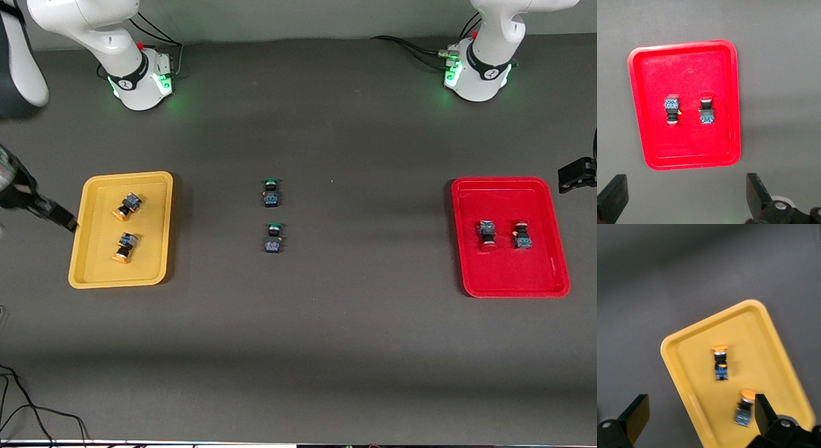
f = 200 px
estimated depth of the red tray at x=688, y=76: 0.528 m
the spot at pixel x=670, y=2 camera distance: 0.479 m
the spot at pixel x=691, y=70 distance from the red tray at x=688, y=76: 0.016 m
depth reading for the spot at pixel x=772, y=62: 0.525 m
range to the spot at pixel x=691, y=70: 0.524 m
Euclidean the spot at pixel x=658, y=41–the spot at pixel x=670, y=2: 0.096 m
